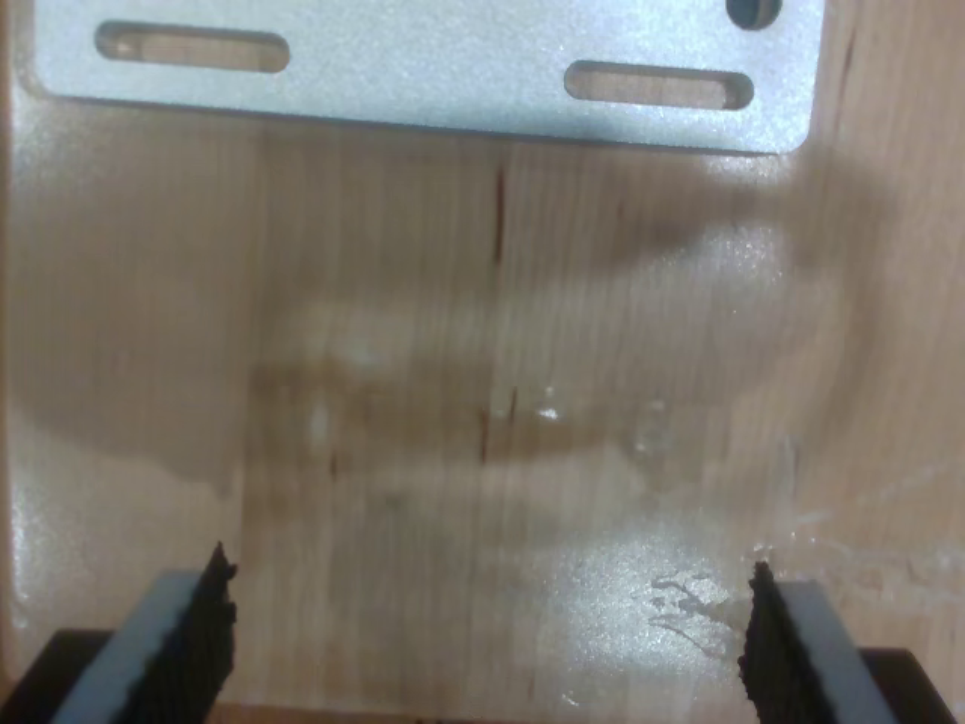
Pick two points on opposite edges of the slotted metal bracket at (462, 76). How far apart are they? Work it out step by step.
True size ≈ 12.8 cm
Edge pixels: (38, 76), (814, 76)
Size in pixels = 814 - 38 = 776 px
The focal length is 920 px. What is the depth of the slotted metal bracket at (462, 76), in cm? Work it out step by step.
Distance from the camera = focal length · true size / size in pixels = 920 · 12.8 / 776 = 15.2 cm
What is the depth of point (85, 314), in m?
0.164
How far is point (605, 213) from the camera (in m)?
0.163
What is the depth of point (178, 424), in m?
0.169
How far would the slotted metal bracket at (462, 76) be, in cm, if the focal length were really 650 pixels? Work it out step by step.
Distance from the camera = focal length · true size / size in pixels = 650 · 12.8 / 776 = 10.7 cm
